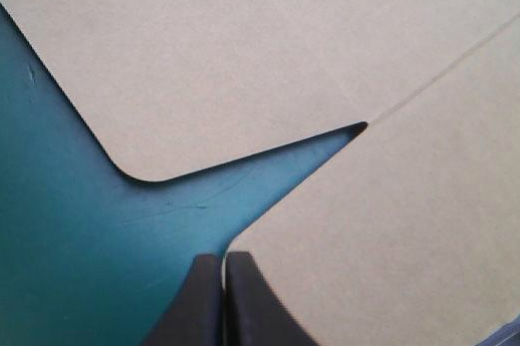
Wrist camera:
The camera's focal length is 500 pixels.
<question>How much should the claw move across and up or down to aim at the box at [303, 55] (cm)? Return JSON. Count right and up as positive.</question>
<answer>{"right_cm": 3.7, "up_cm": 3.7}</answer>
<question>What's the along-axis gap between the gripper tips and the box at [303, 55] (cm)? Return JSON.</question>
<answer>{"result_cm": 12.3}</answer>
